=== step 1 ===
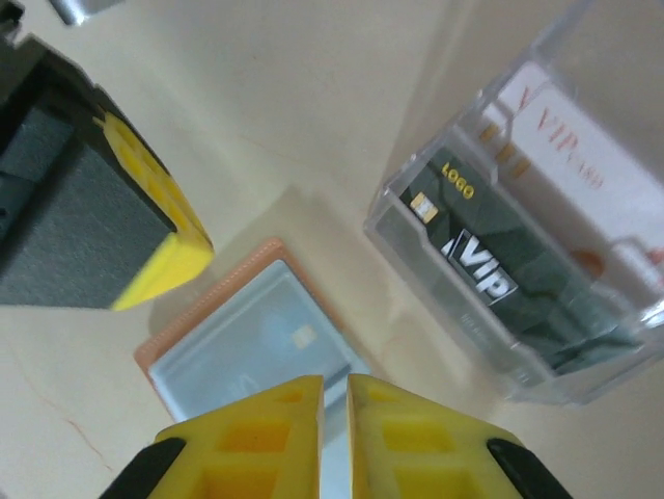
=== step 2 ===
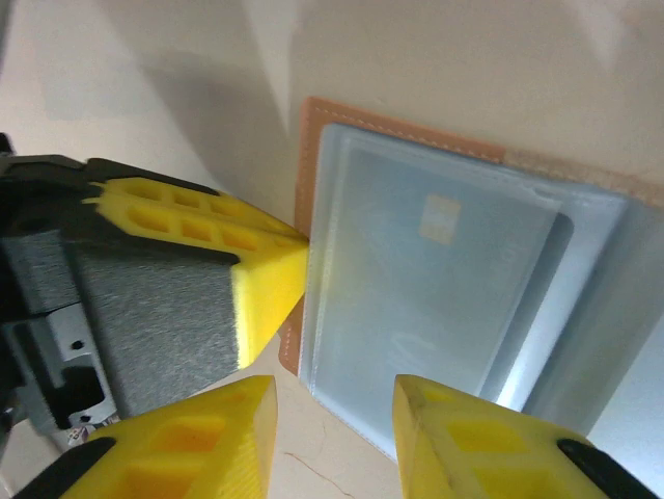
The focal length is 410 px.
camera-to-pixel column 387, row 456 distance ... 14 cm.
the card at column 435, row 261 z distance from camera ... 10 cm.
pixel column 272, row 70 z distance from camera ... 12 cm.
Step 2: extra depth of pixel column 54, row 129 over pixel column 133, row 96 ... 7 cm.
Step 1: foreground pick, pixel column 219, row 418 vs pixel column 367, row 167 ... Pixel column 219, row 418.
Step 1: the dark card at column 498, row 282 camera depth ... 16 cm.
